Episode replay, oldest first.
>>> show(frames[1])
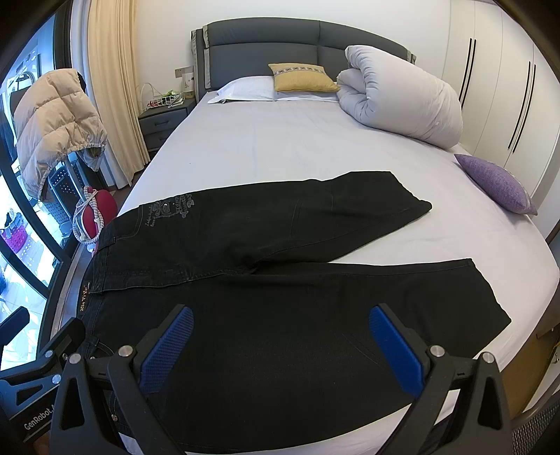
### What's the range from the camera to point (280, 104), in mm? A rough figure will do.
about 1003 millimeters

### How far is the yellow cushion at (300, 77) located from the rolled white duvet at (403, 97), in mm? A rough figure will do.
about 699 millimeters

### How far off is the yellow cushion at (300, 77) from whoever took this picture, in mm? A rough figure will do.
about 1056 millimeters

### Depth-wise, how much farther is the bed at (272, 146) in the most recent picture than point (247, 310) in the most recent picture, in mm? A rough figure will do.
about 343 millimeters

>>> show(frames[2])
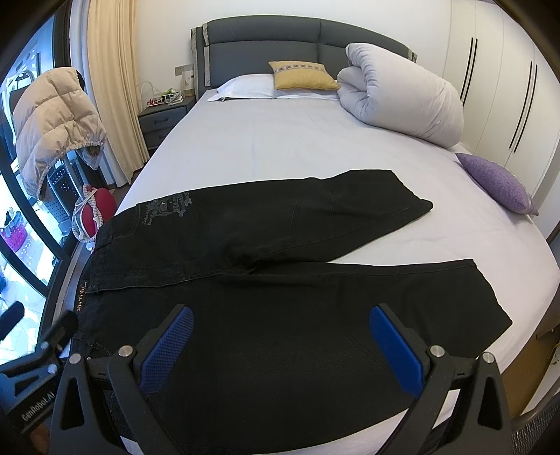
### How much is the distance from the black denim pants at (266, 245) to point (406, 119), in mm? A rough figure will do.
about 907 millimeters

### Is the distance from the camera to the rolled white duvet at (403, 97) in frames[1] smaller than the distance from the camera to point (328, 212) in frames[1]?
no

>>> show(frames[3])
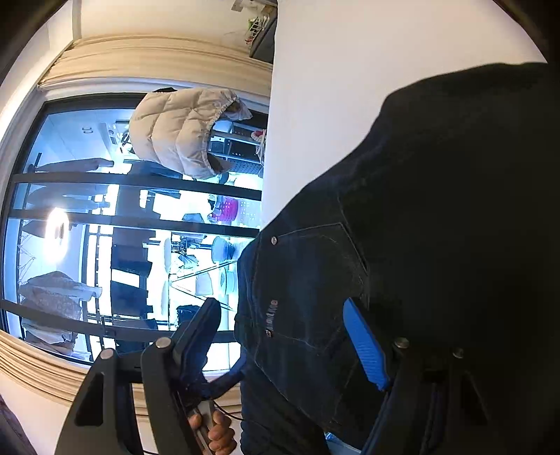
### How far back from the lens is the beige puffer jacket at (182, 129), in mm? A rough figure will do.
about 884 millimeters

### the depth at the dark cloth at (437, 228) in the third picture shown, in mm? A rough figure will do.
about 94 millimeters

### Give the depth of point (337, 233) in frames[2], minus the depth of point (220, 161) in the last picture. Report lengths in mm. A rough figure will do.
-834 millimeters

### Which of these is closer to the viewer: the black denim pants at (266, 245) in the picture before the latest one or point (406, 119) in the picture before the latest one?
the black denim pants at (266, 245) in the picture before the latest one

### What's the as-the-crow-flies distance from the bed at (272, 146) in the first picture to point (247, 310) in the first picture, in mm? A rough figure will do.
about 513 millimeters

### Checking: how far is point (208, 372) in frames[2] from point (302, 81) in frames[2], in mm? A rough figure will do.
about 1445 millimeters

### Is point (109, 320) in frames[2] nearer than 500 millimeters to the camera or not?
yes

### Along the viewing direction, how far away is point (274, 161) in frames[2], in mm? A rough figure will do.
about 531 millimeters

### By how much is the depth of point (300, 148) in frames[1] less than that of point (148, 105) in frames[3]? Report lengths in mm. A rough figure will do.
189 millimeters

